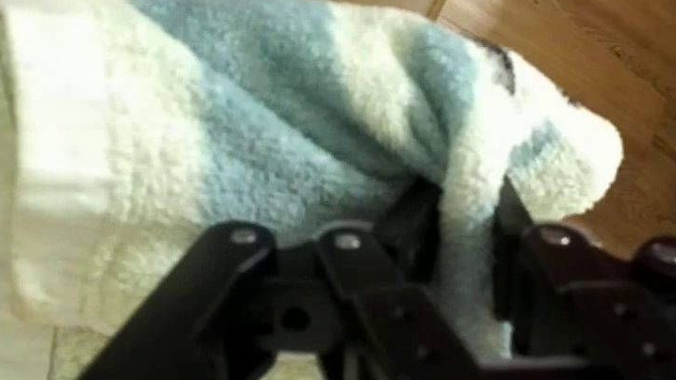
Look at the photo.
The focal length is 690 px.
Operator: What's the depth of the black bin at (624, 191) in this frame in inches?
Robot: Not in the image.
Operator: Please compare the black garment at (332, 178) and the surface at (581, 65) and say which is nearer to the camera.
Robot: Not visible.
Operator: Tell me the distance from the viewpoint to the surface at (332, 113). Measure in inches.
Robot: ~5.9 in.
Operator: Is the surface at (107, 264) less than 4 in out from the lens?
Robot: Nope.
